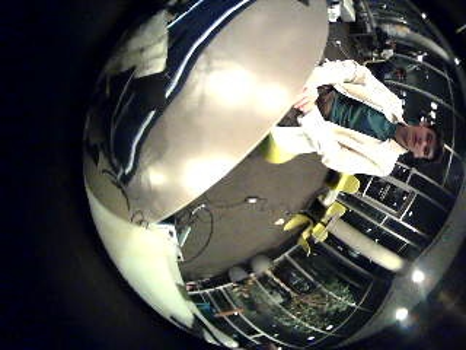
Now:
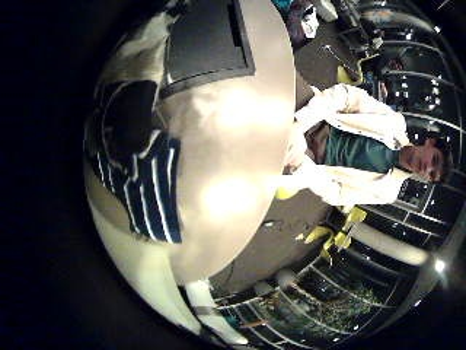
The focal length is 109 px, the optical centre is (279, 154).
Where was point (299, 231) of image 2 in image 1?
[280, 215]
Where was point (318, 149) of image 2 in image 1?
[324, 107]
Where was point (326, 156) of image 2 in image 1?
[331, 117]
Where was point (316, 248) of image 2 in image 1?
[294, 236]
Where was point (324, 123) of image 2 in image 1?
[331, 88]
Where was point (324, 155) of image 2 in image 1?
[328, 115]
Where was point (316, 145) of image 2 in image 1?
[323, 103]
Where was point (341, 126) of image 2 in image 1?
[346, 93]
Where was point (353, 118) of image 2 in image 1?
[357, 89]
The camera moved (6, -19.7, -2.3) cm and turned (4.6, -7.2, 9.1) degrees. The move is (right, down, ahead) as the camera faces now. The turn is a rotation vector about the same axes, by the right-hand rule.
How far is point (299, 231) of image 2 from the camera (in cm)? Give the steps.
Same point in image 1: (280, 215)
Lens distortion: too large to triangulate
Depth ≈ 173.5 cm
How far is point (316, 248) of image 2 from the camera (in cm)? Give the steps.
Same point in image 1: (294, 236)
Lens distortion: too large to triangulate
Depth ≈ 266.5 cm
